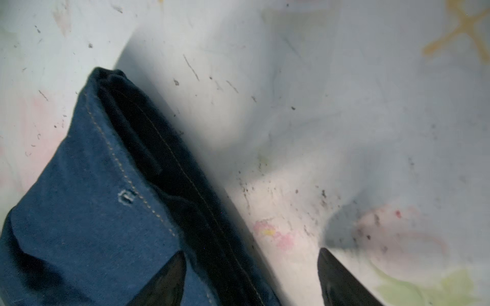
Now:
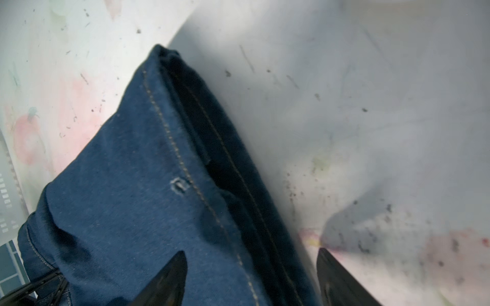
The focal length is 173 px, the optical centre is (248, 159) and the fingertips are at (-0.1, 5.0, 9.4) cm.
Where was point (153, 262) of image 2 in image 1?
[122, 274]
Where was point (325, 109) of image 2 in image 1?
[261, 110]
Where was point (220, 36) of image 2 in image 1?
[165, 47]
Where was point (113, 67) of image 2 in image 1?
[70, 82]
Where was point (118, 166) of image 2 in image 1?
[73, 185]
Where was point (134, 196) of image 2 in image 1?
[92, 211]
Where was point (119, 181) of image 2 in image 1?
[76, 198]
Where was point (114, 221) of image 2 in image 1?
[79, 238]
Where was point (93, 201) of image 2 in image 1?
[55, 220]
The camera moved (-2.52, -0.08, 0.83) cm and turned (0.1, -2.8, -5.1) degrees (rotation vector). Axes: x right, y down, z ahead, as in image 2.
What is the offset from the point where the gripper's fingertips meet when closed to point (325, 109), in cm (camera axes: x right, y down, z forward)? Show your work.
Same point in image 1: (261, 110)
Lens distortion: small
Corrected for the turn = (261, 110) rotated by (-0.1, 2.8, 5.1) degrees = (274, 112)
Parallax in x = 274 − 325 = -51 px
Pixels from centre = 274 − 248 = 26 px
Depth = (focal length × move right − pixels from centre × move ahead) / parallax = (173 × (-2.52) − 26 × 0.83) / (-51) = (-435.96 − 21.58) / (-51) = -457.54 / (-51) = 9.0 cm
Right of the camera ≈ 4.0 cm
Down from the camera ≈ -2.4 cm
From the fingertips = (right, down, depth) − fingertips = (4.0, -2.4, 9.0) − (-0.1, 5.0, 9.4) = (4.1, -7.4, -0.4) cm
If I closed now, would that point be between the fingertips? no
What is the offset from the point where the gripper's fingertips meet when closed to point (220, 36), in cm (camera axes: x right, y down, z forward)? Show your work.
Same point in image 1: (165, 47)
Lens distortion: small
Corrected for the turn = (165, 47) rotated by (-0.1, 2.8, 5.1) degrees = (185, 43)
Parallax in x = 185 − 220 = -35 px
Pixels from centre = 185 − 248 = -63 px
Depth = (focal length × move right − pixels from centre × move ahead) / parallax = (173 × (-2.52) − (-63) × 0.83) / (-35) = (-435.96 − (-52.29)) / (-35) = -383.67 / (-35) = 11.0 cm
Right of the camera ≈ -1.8 cm
Down from the camera ≈ -7.4 cm
From the fingertips = (right, down, depth) − fingertips = (-1.8, -7.4, 11.0) − (-0.1, 5.0, 9.4) = (-1.7, -12.4, 1.6) cm
If I closed now, would that point be between the fingertips? no
